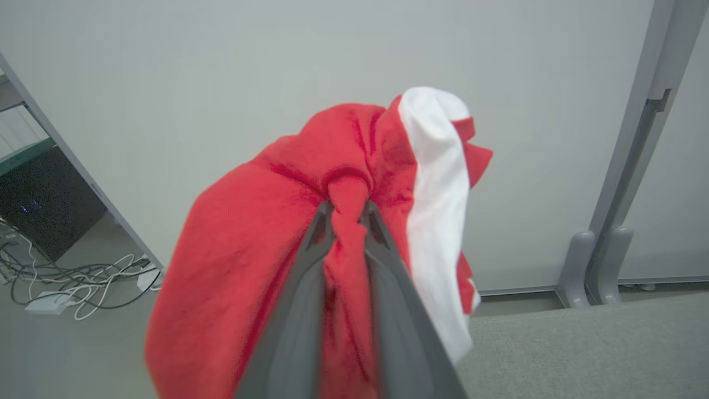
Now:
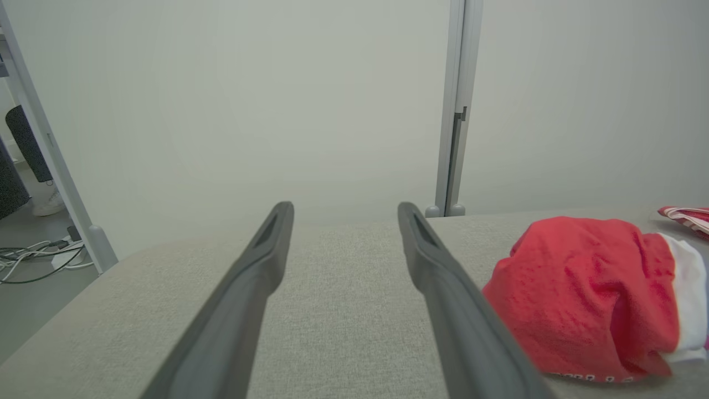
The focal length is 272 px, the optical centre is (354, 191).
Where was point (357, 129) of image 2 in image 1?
[484, 139]
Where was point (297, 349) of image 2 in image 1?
out of view
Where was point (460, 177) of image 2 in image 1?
[637, 189]
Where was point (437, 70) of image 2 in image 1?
[634, 31]
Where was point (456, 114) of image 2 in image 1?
[650, 101]
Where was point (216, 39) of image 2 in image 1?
[265, 34]
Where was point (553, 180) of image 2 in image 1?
out of view
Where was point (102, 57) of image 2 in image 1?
[121, 86]
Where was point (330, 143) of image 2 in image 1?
hidden
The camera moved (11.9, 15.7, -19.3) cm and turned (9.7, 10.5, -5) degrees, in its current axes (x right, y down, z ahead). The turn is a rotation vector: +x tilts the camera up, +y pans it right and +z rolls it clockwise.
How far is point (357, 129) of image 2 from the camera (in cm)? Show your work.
Match in image 1: (484, 139)
Lens distortion: small
Without the rotation = (484, 139) rotated by (-9.7, -10.5, 5) degrees = (427, 196)
Disparity in x = 427 - 357 = 70 px
Pixels from centre = 427 - 354 = 73 px
Depth = (focal length * move right - pixels from centre * move ahead) / disparity = (272 * 11.9 - 73 * (-19.3)) / 70 = (3236.8 - (-1408.9)) / 70 = 4645.7 / 70 = 66.4 cm
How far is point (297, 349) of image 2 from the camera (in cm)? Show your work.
Match in image 1: out of view, so can't triangulate
Estimated depth ~ 23.8 cm
